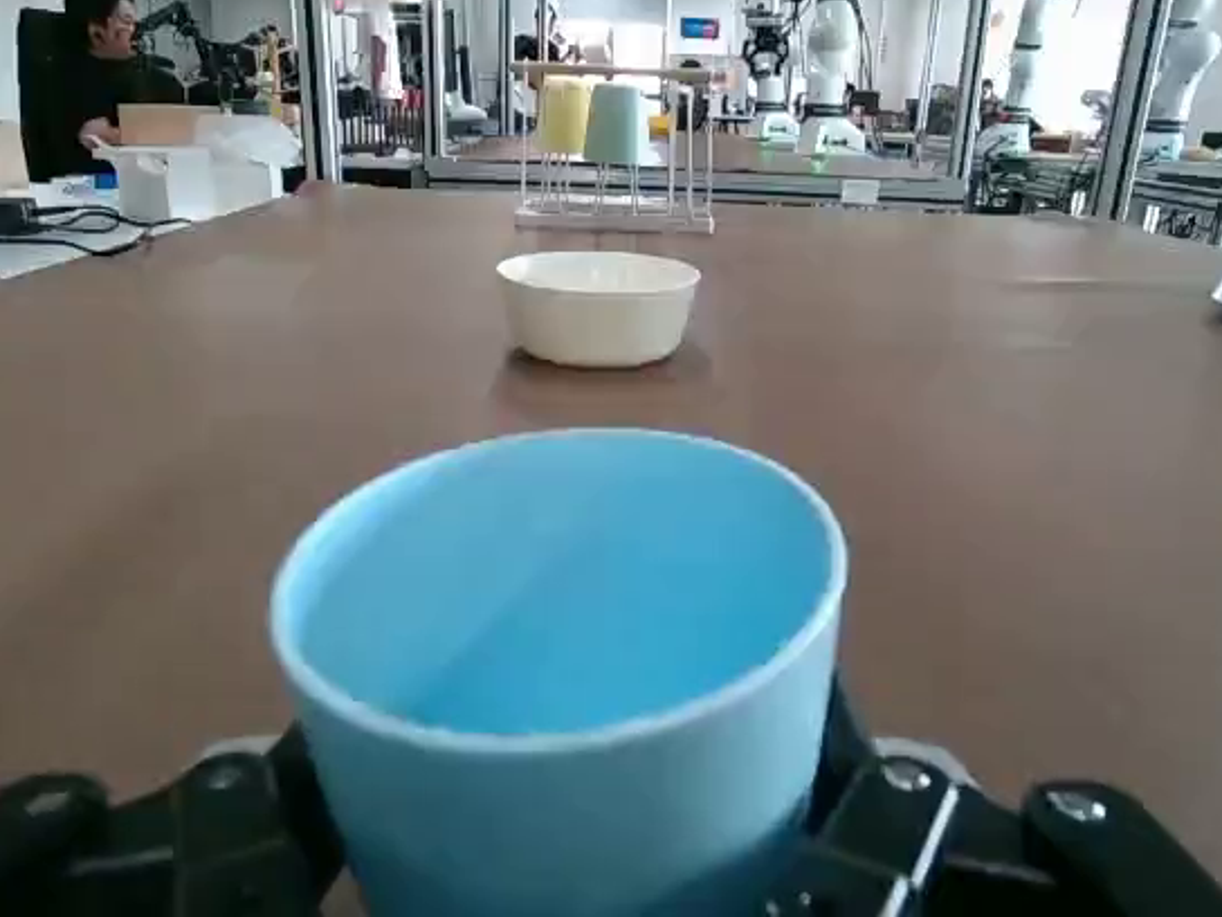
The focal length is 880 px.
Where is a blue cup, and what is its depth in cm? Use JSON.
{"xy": [553, 641], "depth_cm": 15.1}
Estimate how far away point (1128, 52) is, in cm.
123.0
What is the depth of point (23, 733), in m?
0.20
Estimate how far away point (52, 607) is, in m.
0.25
